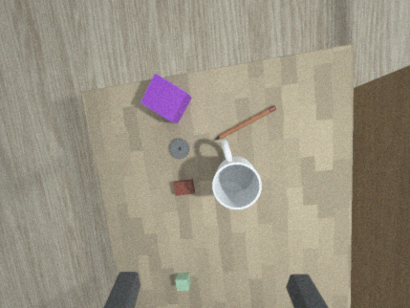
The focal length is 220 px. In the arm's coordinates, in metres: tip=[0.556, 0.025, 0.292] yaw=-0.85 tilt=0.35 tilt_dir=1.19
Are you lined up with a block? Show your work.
Block: pixel (183, 187)
Spot straight below the gripper: (227, 171)
Error right in the image ≈ -0.086 m
Error up in the image ≈ -0.035 m
Image right, in the arm's axes = (cos(yaw), sin(yaw)) = (cos(-0.85), sin(-0.85)) = (0.660, -0.751)
Image up, in the arm's axes = (-sin(yaw), cos(yaw)) = (0.751, 0.660)
Move = error right * image right + error up * image up = -0.086 * (0.660, -0.751) + (-0.035) * (0.751, 0.660) = (-0.083, 0.041) m
New position = tip + move = (0.556, 0.025) + (-0.083, 0.041) = (0.473, 0.066) m
Length of the move = sqrt((-0.083)^2 + 0.041^2) = 0.093 m
Lined up (within 0.02 m)? 0.093 >= 0.02, so no
